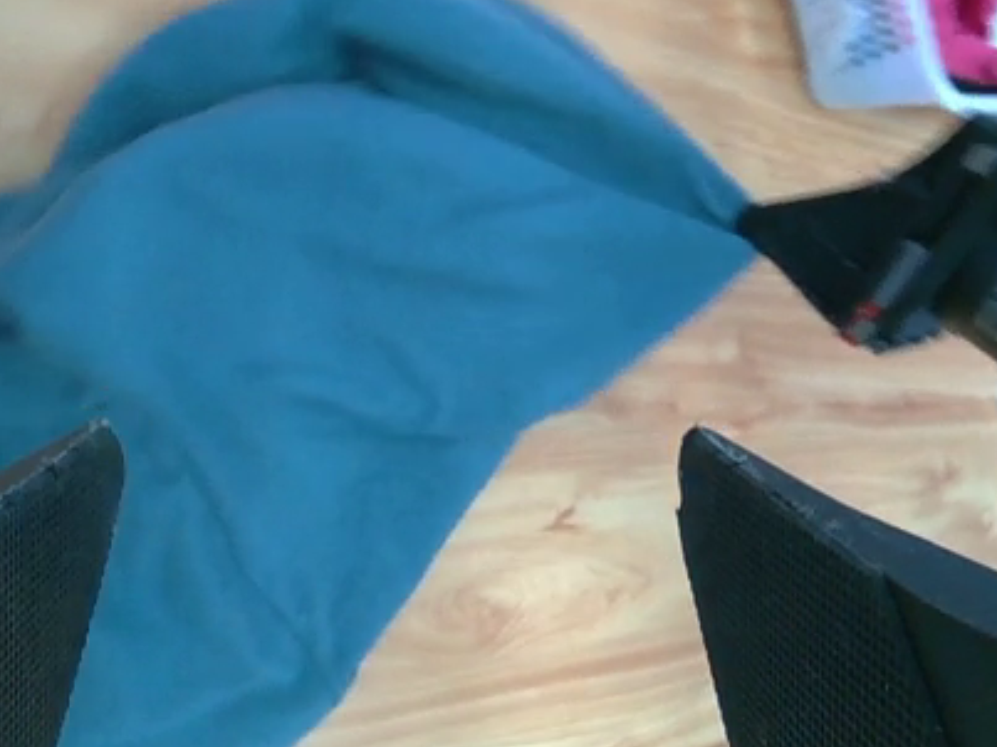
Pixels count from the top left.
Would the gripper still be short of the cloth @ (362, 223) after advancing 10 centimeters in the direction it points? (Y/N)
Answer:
Y
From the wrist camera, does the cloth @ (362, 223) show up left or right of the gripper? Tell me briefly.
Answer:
Left!
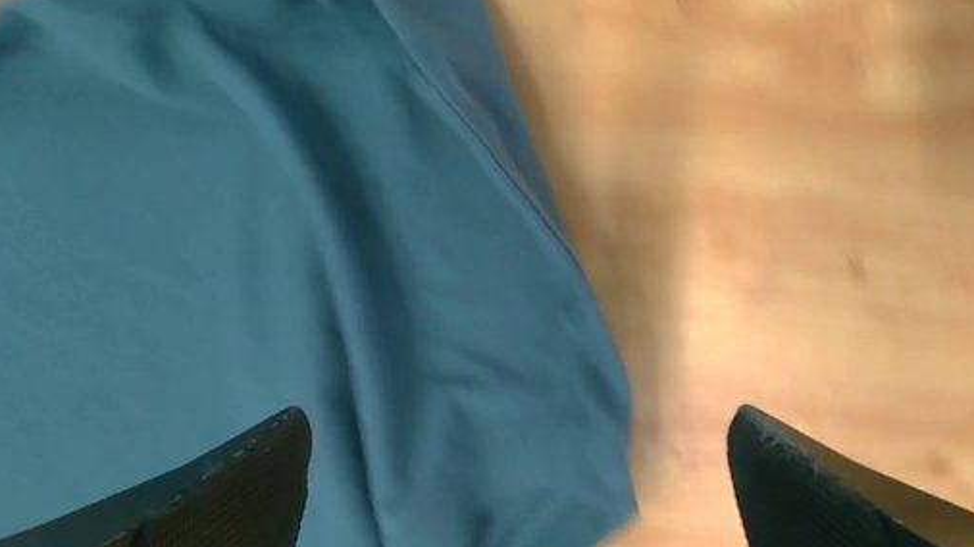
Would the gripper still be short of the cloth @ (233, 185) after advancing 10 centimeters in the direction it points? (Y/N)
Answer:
Y
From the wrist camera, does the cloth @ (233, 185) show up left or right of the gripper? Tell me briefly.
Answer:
Left!
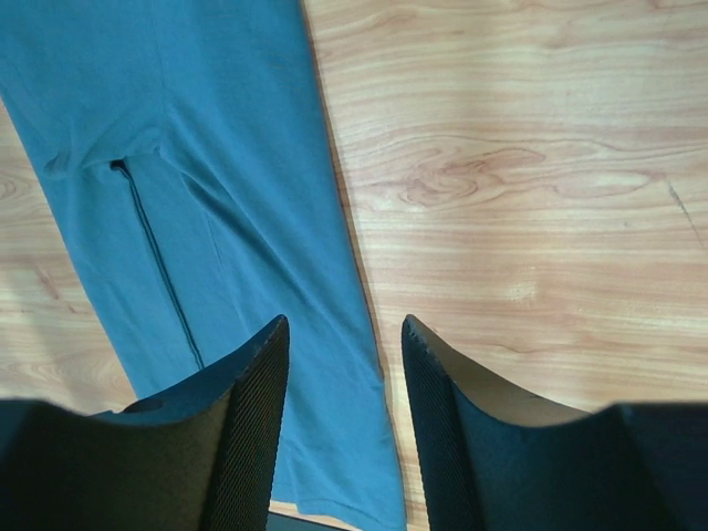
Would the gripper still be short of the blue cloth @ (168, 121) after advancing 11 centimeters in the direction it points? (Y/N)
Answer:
Y
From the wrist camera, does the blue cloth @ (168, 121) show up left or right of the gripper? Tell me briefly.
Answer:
Left!
